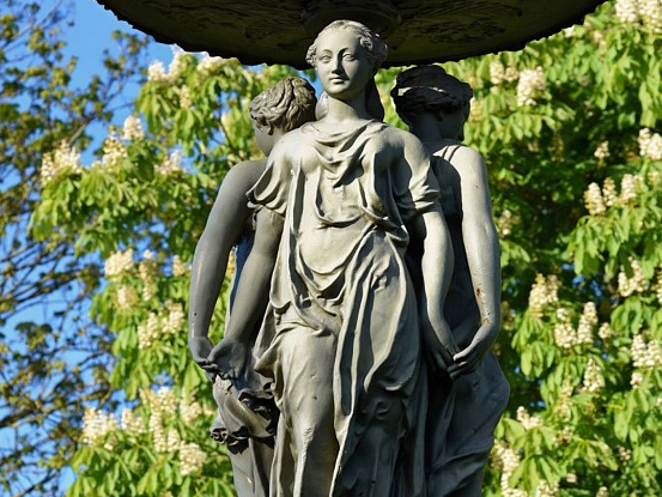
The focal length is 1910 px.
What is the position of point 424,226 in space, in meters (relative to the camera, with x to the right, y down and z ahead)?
(0.35, -0.08, 7.24)

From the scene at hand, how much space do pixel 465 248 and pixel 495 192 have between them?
9.97 meters

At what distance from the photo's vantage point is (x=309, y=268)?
7.10m

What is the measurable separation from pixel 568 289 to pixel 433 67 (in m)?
9.16

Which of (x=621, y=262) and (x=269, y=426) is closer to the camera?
(x=269, y=426)

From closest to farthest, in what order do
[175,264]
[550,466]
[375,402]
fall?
[375,402], [550,466], [175,264]

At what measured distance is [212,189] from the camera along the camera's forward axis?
17992mm

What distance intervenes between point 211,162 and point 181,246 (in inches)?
35.0

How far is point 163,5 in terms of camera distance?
27.6ft

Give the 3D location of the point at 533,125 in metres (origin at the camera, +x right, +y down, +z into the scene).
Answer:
(1.76, -1.07, 16.64)

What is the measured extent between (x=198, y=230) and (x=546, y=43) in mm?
3737

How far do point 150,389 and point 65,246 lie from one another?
754 cm

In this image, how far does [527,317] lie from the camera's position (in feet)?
51.9

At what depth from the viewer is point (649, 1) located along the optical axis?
54.6 ft

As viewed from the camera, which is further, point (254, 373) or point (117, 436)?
point (117, 436)

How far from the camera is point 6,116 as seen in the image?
23570 mm

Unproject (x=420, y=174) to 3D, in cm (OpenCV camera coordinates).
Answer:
(34, -28, 726)

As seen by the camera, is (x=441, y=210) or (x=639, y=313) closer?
(x=441, y=210)

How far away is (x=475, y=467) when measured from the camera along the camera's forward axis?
24.0 feet

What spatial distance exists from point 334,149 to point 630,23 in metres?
9.87

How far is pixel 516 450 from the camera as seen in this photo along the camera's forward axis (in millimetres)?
14861

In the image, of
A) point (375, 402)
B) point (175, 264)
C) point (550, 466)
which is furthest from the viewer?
point (175, 264)

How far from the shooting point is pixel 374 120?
7.39 meters
